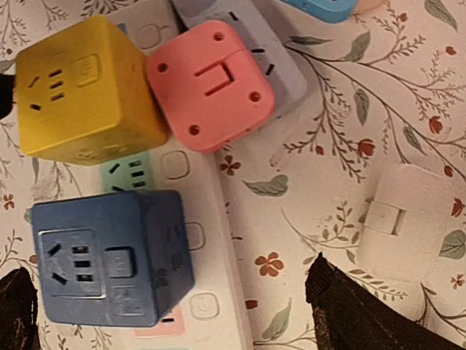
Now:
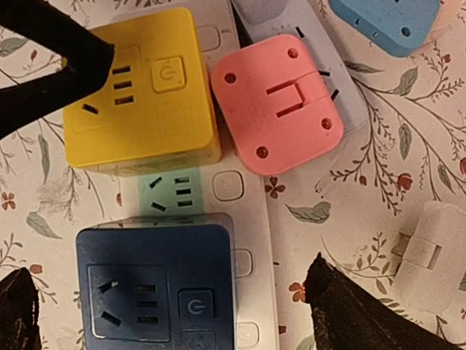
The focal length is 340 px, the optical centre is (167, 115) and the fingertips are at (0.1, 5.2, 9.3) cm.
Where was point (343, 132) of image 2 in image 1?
[273, 102]
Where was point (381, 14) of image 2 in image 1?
out of view
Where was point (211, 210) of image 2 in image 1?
[162, 188]
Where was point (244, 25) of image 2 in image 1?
[182, 19]
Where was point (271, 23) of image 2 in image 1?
[206, 13]
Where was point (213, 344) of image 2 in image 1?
[138, 300]
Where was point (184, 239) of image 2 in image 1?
[105, 205]
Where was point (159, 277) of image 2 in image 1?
[89, 240]
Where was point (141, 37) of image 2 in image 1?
[68, 43]
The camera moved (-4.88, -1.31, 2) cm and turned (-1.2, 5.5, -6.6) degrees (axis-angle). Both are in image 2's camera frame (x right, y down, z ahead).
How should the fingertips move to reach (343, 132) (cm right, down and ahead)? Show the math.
Same point in image 1: (273, 102)
Lens distortion: too large to triangulate
Depth by eye ≈ 15.3 cm
Right of the camera ≈ 8.7 cm
Down from the camera ≈ 0.8 cm
Offset = (right, down, depth) − fingertips = (8.7, 0.8, 15.3) − (0.1, 5.2, 9.3) = (8.6, -4.4, 6.0) cm
Between the fingers? no
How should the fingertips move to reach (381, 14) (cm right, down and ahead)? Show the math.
Same point in image 1: out of view, so can't triangulate
Depth by eye ≈ 15.7 cm
Right of the camera ≈ 11.9 cm
Down from the camera ≈ -5.6 cm
Offset = (right, down, depth) − fingertips = (11.9, -5.6, 15.7) − (0.1, 5.2, 9.3) = (11.8, -10.8, 6.4) cm
Between the fingers? no
